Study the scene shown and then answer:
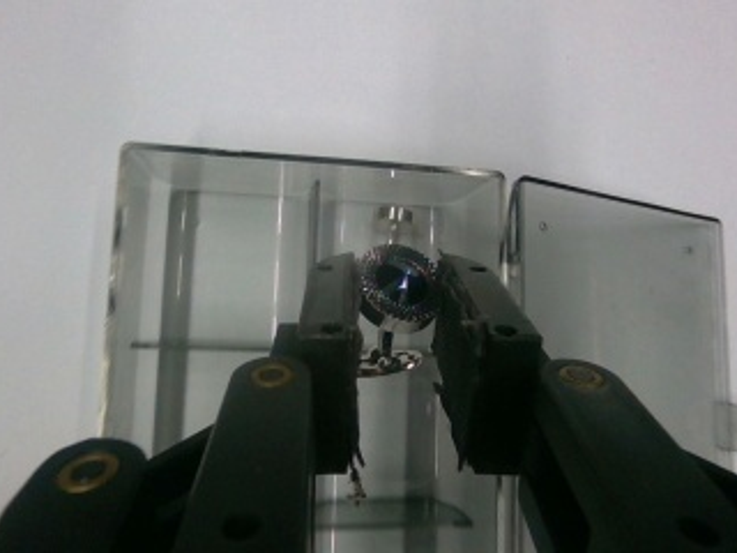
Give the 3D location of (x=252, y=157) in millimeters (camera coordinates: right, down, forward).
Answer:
(-36, -36, 152)

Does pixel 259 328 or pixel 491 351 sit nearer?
pixel 491 351

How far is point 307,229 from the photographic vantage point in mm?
197

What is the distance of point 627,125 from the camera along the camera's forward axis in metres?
0.230

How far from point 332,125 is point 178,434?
0.135 m

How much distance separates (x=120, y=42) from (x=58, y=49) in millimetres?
23

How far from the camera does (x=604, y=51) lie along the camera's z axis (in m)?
0.231

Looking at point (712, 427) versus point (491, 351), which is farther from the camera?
point (712, 427)

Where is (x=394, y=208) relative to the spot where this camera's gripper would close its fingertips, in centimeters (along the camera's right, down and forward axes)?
(0.7, -3.4, 9.0)

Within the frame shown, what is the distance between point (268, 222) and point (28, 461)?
12.3 cm

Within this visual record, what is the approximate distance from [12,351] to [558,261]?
0.218 meters

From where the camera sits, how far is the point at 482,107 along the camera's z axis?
0.715ft

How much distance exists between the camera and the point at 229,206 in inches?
7.58

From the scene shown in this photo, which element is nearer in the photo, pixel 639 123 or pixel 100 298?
pixel 100 298

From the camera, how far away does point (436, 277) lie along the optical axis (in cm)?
9.3

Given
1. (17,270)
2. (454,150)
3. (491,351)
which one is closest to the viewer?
(491,351)

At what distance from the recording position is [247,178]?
6.86 inches

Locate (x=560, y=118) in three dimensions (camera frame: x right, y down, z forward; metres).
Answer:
(0.085, -0.070, 0.224)

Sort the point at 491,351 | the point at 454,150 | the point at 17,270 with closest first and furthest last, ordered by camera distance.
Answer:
the point at 491,351 < the point at 17,270 < the point at 454,150

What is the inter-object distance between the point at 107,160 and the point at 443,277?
0.154 m

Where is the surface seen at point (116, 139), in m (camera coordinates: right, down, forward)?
(-0.097, -0.053, 0.188)

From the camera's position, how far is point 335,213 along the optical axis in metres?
0.200

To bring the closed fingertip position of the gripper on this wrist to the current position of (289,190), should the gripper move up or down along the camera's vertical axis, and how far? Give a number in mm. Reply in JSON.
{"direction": "up", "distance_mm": 39}

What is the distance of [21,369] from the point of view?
17.6 centimetres

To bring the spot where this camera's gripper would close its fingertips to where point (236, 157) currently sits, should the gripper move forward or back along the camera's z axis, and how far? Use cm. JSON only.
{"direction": "forward", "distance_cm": 3.9}

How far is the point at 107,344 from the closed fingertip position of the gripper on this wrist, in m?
0.088

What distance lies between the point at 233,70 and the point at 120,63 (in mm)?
43
